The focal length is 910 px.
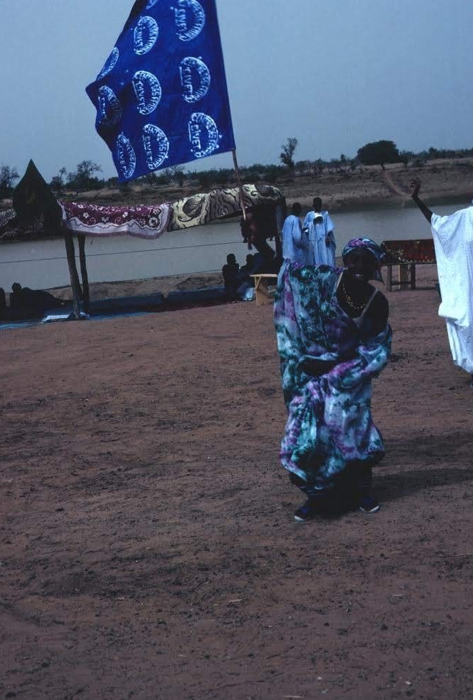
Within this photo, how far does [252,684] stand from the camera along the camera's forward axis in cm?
315

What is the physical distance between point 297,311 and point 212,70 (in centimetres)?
232

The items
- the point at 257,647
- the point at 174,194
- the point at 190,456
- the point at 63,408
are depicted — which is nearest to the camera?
the point at 257,647

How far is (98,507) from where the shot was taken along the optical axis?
5.15 meters

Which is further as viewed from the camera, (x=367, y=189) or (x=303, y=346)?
(x=367, y=189)

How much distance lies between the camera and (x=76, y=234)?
50.1 ft

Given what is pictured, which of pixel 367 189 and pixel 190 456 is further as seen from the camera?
pixel 367 189

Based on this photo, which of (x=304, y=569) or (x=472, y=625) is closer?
(x=472, y=625)

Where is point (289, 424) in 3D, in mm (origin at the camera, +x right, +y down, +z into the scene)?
(273, 385, 4687)

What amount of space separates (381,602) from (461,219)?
4567 mm

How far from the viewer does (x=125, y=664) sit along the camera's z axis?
3.35 meters

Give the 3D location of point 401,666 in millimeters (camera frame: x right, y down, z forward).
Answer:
(581, 1115, 3194)

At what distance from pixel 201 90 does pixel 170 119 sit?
30cm

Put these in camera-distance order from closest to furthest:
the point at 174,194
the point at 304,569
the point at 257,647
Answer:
the point at 257,647
the point at 304,569
the point at 174,194

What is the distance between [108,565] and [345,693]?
1601 millimetres

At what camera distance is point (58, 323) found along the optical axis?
586 inches

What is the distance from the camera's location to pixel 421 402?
23.6ft

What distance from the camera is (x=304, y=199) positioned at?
40721mm

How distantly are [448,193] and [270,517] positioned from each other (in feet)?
132

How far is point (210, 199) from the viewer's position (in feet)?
51.3

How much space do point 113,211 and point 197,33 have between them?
31.5 feet

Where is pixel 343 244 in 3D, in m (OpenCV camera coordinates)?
(3.16, -3.13, 26.79)

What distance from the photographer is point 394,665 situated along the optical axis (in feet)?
10.5
